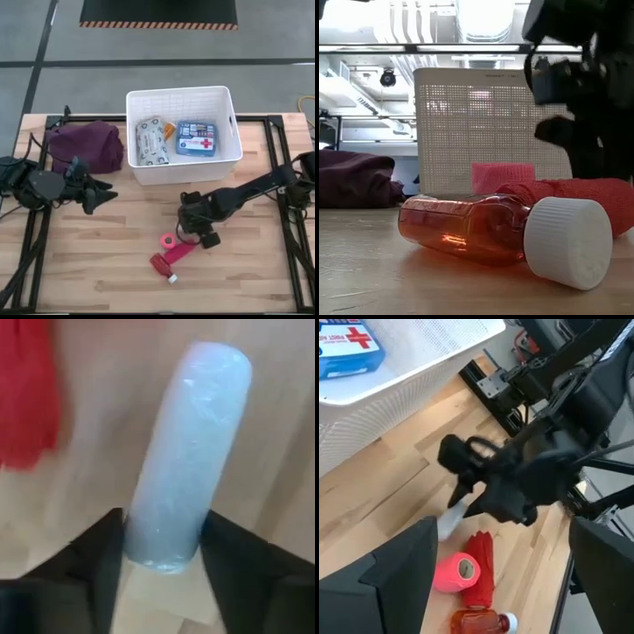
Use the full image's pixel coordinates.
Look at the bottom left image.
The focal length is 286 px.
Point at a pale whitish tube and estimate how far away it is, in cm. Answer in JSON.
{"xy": [187, 450], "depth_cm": 8.8}
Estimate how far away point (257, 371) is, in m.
0.111
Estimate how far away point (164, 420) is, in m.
0.091
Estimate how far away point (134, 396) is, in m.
0.109
